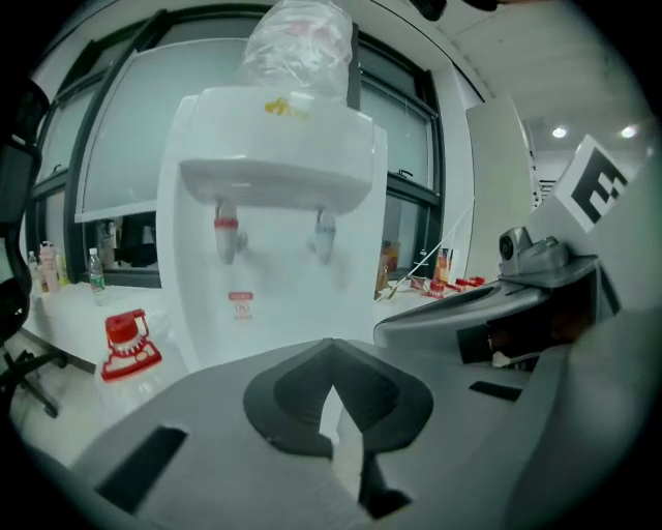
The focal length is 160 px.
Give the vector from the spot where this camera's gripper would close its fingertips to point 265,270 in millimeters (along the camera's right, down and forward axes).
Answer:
(-97, -44, 90)

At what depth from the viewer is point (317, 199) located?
0.627 ft

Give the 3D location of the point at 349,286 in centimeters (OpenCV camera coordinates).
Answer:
(2.7, 3.6, 24.4)

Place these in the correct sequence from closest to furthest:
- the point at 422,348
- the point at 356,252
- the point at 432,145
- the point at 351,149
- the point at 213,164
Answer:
the point at 422,348, the point at 213,164, the point at 351,149, the point at 356,252, the point at 432,145

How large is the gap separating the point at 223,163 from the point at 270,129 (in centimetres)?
6.3

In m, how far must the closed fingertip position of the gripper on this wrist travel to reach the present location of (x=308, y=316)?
0.134

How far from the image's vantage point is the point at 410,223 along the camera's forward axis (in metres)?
1.345

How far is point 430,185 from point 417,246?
0.546 meters

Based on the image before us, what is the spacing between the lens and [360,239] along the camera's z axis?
0.223 meters

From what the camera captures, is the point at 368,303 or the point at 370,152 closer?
the point at 370,152

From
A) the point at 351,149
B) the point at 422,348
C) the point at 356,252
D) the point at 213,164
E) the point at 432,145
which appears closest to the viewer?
the point at 422,348

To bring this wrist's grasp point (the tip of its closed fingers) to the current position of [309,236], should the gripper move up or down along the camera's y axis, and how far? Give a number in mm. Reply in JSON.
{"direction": "up", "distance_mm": 91}

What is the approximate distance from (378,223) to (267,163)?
0.165m

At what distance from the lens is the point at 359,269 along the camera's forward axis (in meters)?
0.235

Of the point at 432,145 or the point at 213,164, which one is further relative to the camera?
the point at 432,145

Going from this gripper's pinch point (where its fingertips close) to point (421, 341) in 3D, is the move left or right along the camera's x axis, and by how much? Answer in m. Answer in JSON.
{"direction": "right", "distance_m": 0.042}

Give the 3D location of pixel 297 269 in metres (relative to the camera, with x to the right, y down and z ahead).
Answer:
(-0.048, 0.008, 0.215)

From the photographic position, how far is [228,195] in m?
0.148

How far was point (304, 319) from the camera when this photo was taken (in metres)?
0.232

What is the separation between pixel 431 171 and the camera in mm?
1062

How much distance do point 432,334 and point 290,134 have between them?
0.222m

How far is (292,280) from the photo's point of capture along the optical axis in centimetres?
21.5

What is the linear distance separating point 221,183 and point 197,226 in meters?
0.055

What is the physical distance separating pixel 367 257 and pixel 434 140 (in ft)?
5.074

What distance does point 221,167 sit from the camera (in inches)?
5.21

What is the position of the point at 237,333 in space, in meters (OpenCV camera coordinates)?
(-0.140, 0.104, 0.200)

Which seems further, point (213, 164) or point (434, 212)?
point (434, 212)
